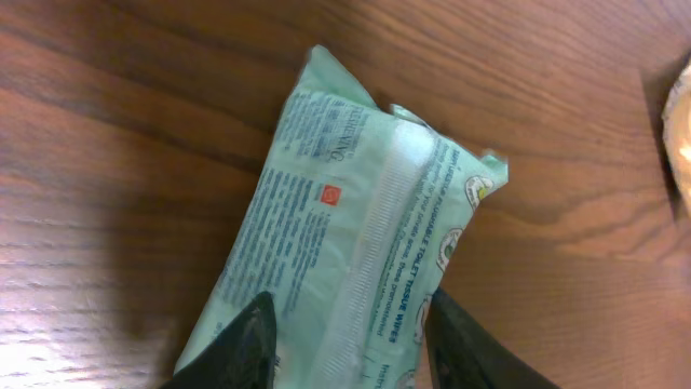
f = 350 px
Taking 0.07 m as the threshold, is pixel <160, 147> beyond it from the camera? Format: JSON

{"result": true}

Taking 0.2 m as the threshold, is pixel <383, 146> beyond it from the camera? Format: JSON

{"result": false}

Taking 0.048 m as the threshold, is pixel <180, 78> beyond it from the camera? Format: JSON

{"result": true}

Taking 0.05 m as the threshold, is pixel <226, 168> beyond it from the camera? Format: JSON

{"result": true}

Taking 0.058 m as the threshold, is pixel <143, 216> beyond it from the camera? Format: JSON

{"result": true}

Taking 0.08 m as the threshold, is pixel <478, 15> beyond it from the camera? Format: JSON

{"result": true}

